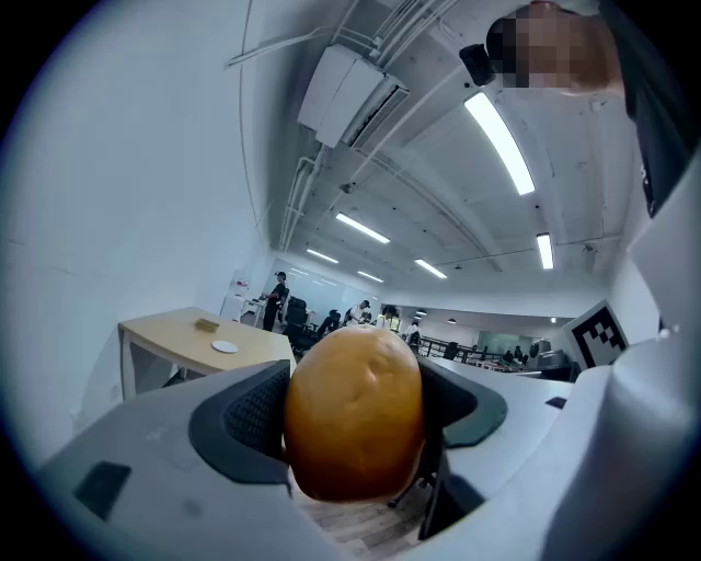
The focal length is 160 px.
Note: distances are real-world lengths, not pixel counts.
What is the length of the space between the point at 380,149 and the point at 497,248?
10.447 feet

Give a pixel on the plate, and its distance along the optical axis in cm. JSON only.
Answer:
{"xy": [225, 347], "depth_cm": 74.7}

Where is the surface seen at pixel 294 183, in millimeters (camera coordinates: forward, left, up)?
(2109, 840, 1398)

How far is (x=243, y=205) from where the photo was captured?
1.562 metres

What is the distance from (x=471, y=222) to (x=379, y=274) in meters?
4.030

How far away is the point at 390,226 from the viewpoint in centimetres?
393.8

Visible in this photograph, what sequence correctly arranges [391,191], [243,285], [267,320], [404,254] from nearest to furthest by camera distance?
[243,285], [391,191], [267,320], [404,254]

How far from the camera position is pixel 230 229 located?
1503 mm

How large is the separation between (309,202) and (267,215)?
54.70 inches

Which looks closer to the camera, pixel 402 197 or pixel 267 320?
pixel 402 197

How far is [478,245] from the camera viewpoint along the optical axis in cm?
310.6

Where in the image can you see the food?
(355, 411)

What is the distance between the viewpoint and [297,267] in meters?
5.560

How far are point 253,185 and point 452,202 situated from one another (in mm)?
2892

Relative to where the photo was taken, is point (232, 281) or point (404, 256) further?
point (404, 256)

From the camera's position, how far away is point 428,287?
526.3 cm

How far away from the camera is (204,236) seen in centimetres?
101.4

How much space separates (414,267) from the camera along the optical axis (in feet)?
19.125

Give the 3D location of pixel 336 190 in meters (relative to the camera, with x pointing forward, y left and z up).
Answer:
(3.228, 0.331, 1.912)
